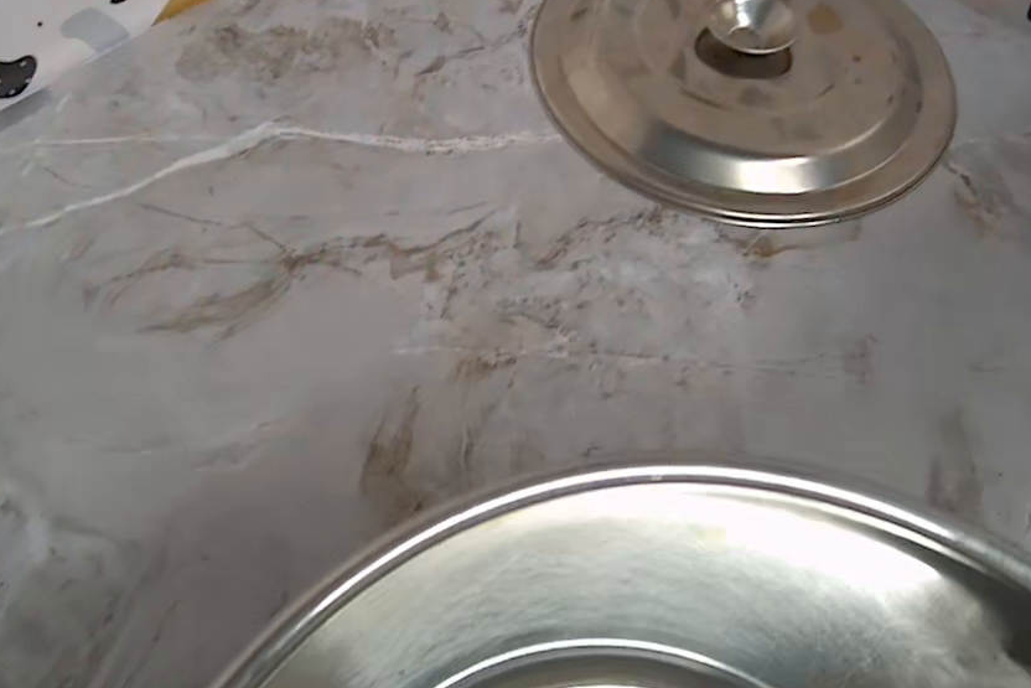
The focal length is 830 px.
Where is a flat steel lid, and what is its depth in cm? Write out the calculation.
Position in the image: (741, 84)
Endpoints: (529, 45), (955, 112)
Size in the image = √((955 − 529)² + (112 − 45)²) = 431 px
True size ≈ 26.1 cm
Distance = focal length × true size ÷ size in the image = 830 × 26.1 ÷ 431 = 50.3 cm
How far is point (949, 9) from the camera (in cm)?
56.0
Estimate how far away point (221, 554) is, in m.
0.353
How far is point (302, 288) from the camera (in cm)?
43.0
